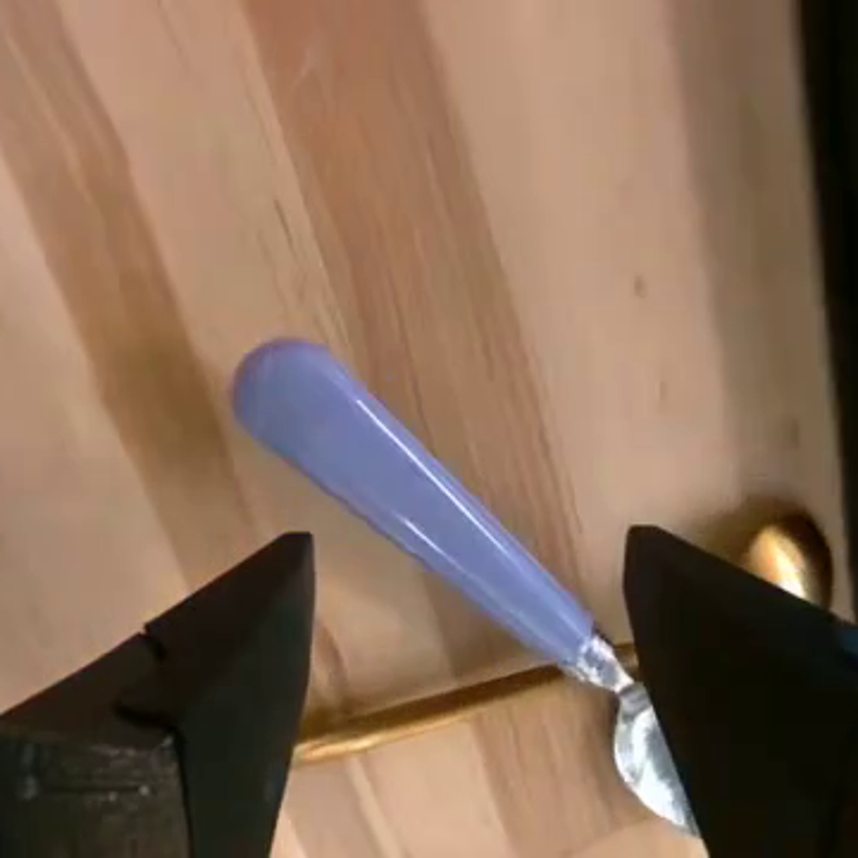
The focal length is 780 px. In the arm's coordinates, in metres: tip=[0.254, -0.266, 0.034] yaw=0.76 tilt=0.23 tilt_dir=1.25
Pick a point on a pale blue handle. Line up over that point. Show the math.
Pale blue handle: pixel (308, 408)
Where the gripper would land: (424, 490)
Gap right in the picture ≈ -0.021 m
Gap up in the picture ≈ 0.016 m
Picture right, in the arm's axes = (cos(yaw), sin(yaw)) = (cos(0.76), sin(0.76)) = (0.725, 0.689)
Picture up, in the arm's axes = (-sin(yaw), cos(yaw)) = (-0.689, 0.725)
Move = gap right * picture right + gap up * picture up = -0.021 * (0.725, 0.689) + 0.016 * (-0.689, 0.725) = (-0.026, -0.003) m
Goal = tip + move = (0.254, -0.266) + (-0.026, -0.003) = (0.228, -0.269) m
Length of the move = sqrt((-0.026)^2 + (-0.003)^2) = 0.026 m
Lined up already (within 0.02 m)? 0.026 >= 0.02, so no
